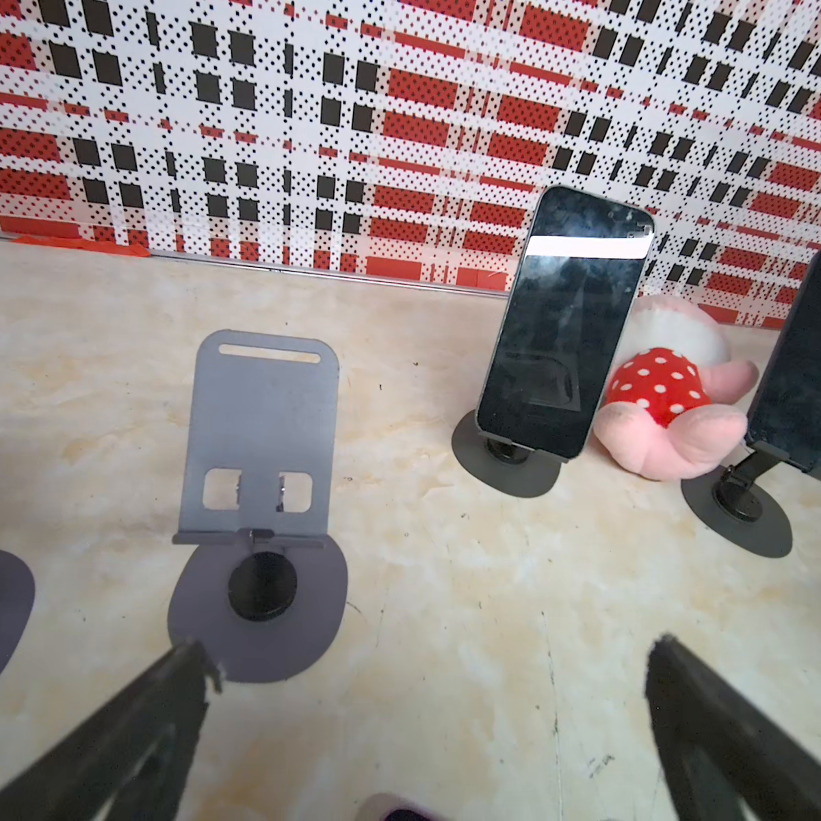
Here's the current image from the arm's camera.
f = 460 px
Question: Can I get the width of the phone at pixel (592, 237)? In millimetres, please. Leave out the unit.
Answer: 69

Question: Would you mind estimating how wide the grey stand at pixel (259, 594) is? In millimetres, please. Leave out the unit.
Answer: 58

Question: How long is it, the grey stand at pixel (259, 594)? In millimetres, please. Leave out the unit.
Answer: 145

Question: Work out how far the plush toy is from the camera's viewpoint. In millimetres, please. Leave out the unit.
Answer: 327

Question: Tell me the distance from the camera to the grey stand at pixel (259, 594). In millimetres, please. Leave out the unit.
Answer: 229

